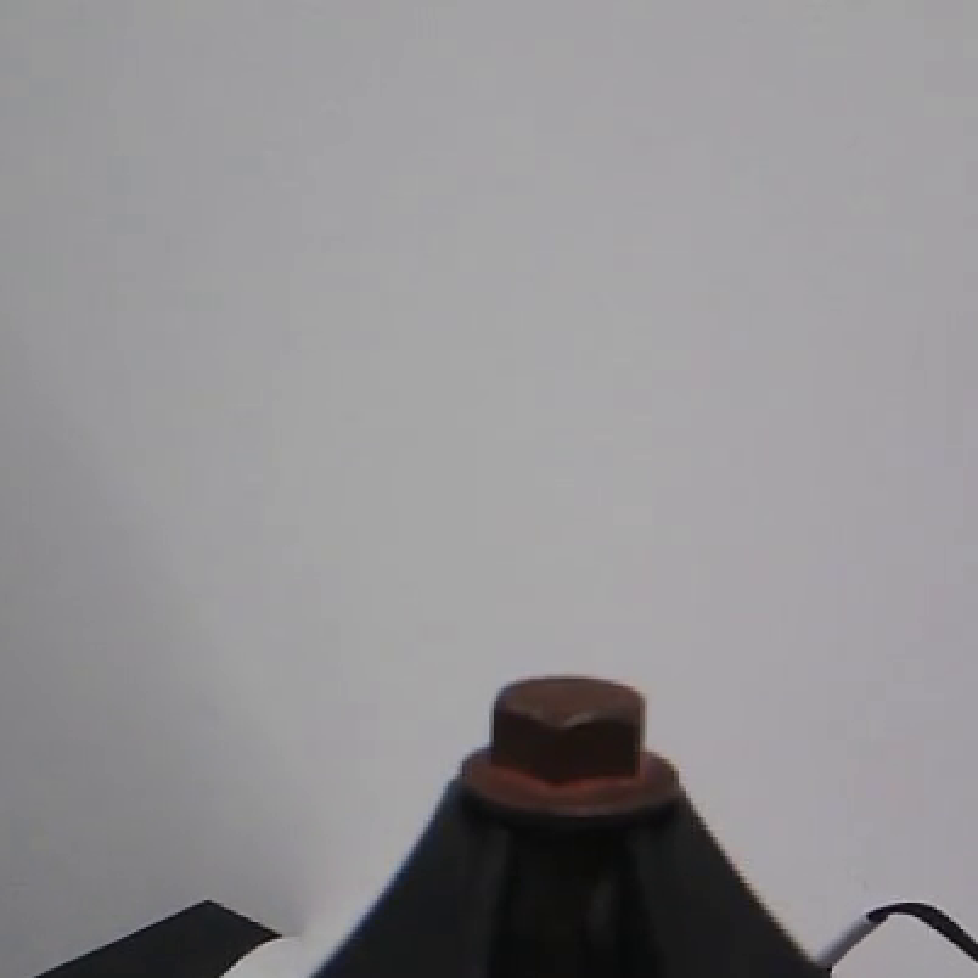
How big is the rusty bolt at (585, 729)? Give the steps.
Actual size ≈ 1.4 cm
Endpoints: (490, 729), (643, 729)
Size in pixels = 643 - 490 = 153 px
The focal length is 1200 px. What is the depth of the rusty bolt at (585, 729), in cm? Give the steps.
Distance = focal length · actual size / size in pixels = 1200 · 1.4 / 153 = 11.0 cm
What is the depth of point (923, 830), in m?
0.610
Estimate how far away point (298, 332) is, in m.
0.736
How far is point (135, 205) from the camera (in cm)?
77.6
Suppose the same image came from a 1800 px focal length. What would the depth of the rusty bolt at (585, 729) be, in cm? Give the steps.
Distance = focal length · actual size / size in pixels = 1800 · 1.4 / 153 = 16.5 cm
